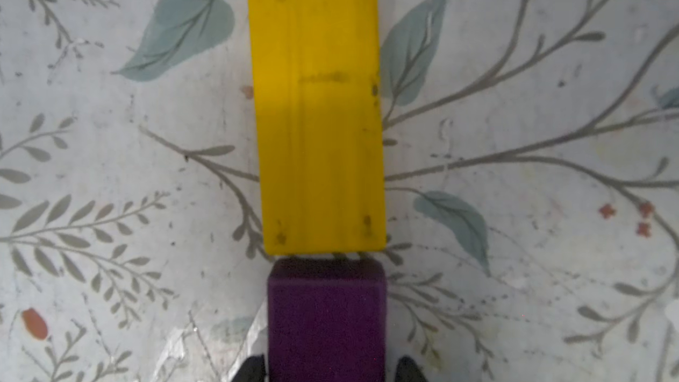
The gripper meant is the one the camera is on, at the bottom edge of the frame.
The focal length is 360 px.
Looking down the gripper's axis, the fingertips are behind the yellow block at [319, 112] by 18 mm.
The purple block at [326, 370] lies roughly 10 mm from the fingertips.
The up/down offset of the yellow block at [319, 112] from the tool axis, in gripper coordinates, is 62 mm up.
